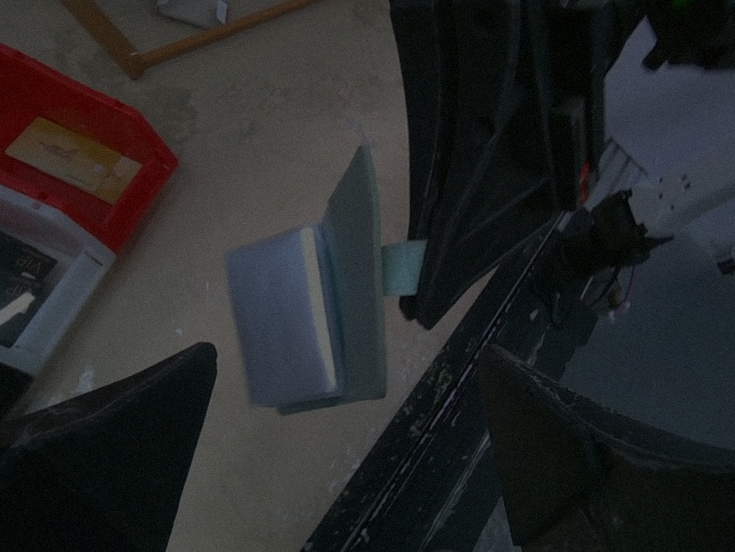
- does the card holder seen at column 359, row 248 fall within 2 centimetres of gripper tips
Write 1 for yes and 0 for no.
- 0
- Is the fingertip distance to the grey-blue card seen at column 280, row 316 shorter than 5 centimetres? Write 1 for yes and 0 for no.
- 0
